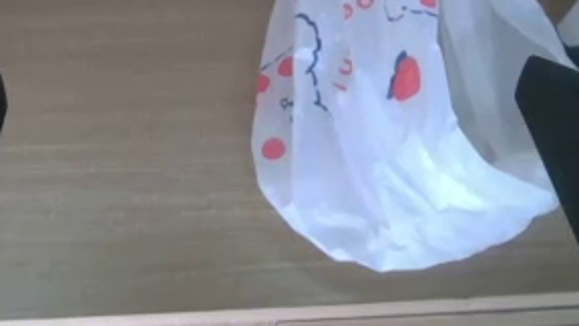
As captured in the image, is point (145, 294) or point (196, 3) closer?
point (145, 294)

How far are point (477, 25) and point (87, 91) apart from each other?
0.32 metres

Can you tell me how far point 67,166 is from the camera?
1.567ft

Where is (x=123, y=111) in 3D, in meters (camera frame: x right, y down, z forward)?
(-0.131, -0.039, 0.507)

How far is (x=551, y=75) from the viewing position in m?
0.12

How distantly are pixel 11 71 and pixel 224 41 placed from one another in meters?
0.18

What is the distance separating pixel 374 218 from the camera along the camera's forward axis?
0.43 meters

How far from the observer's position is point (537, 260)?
0.50 m

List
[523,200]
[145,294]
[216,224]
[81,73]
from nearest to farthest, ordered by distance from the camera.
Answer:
[523,200]
[145,294]
[216,224]
[81,73]

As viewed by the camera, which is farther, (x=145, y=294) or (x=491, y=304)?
(x=491, y=304)

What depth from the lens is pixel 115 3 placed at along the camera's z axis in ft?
1.84

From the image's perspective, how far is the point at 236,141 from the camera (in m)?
0.51

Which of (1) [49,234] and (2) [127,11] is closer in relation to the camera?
(1) [49,234]

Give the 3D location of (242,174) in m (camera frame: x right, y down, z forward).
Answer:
(-0.037, 0.009, 0.495)

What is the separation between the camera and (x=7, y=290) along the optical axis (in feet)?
1.40

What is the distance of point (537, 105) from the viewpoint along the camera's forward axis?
0.412ft

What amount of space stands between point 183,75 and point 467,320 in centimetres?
30.3

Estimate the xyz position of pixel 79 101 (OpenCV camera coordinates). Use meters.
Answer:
(-0.167, -0.047, 0.506)

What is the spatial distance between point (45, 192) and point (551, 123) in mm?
409

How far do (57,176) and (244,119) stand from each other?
0.486 ft

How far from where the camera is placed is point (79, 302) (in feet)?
1.41

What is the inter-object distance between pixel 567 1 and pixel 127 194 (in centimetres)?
43.1

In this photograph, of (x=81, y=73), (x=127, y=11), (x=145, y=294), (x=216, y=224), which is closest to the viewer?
(x=145, y=294)
